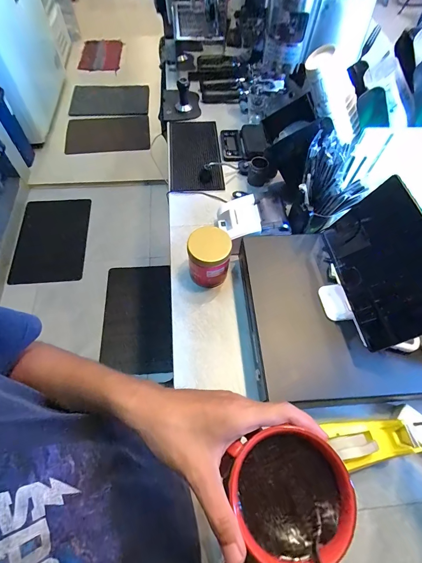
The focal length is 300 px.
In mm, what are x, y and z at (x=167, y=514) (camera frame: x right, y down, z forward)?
(-50, 270, 343)

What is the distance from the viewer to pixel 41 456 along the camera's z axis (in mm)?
218

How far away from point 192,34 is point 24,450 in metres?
1.401

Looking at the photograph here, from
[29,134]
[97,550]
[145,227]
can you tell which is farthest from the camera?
[29,134]

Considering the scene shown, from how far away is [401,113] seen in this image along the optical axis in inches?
23.91

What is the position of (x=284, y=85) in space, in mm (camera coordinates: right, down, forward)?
(224, -596, 897)

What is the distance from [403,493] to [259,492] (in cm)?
41.7

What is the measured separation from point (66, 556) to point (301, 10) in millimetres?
1063

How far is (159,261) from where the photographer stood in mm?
1761

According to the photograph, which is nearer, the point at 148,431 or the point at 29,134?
the point at 148,431

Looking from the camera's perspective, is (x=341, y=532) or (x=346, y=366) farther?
(x=346, y=366)

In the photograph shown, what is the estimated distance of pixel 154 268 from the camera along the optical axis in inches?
68.05

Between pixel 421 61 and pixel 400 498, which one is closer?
pixel 400 498

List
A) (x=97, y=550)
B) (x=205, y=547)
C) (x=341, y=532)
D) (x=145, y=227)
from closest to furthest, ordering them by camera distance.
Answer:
(x=341, y=532) < (x=97, y=550) < (x=205, y=547) < (x=145, y=227)

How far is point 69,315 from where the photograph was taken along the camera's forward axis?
5.787 ft

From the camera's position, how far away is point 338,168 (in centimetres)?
59.5

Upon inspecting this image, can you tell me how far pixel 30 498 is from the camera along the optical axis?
198mm

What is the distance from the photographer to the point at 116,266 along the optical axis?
169.5 centimetres

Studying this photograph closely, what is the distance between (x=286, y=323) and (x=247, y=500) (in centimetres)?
36.0

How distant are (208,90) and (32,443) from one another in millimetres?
1150

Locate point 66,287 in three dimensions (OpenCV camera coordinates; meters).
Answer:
(-0.821, 0.034, 1.681)

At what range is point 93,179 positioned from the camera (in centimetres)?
200.5

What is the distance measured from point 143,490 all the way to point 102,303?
1.579m
